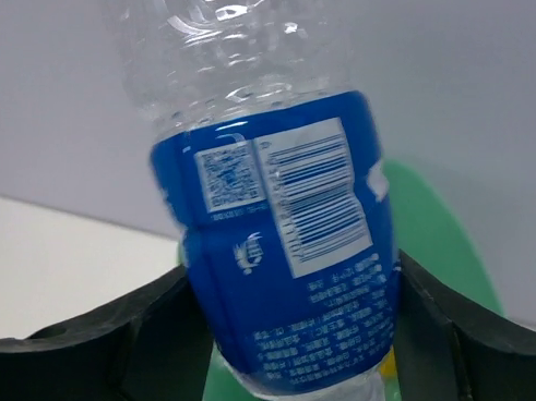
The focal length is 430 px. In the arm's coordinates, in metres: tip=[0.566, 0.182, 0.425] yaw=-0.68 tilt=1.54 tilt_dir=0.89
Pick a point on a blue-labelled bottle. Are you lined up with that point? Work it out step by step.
Blue-labelled bottle: at (265, 156)
Where the gripper would land if lowered vertically: (304, 256)
Gap right in the picture: about -0.003 m
Gap up in the picture: about -0.012 m (as if seen from straight overhead; perspective puts the point's pixel above the landing spot)
Picture right, in the arm's axes = (cos(yaw), sin(yaw)) = (cos(-0.68), sin(-0.68)) = (0.778, -0.629)
Picture up, in the arm's axes = (-sin(yaw), cos(yaw)) = (0.629, 0.778)
Move = gap right * picture right + gap up * picture up = -0.003 * (0.778, -0.629) + (-0.012) * (0.629, 0.778) = (-0.010, -0.007) m
Goal = tip + move = (0.566, 0.182) + (-0.010, -0.007) = (0.556, 0.175) m
Distance to move = sqrt((-0.010)^2 + (-0.007)^2) = 0.012 m
Lined up (within 0.02 m)? 0.012 < 0.02, so yes
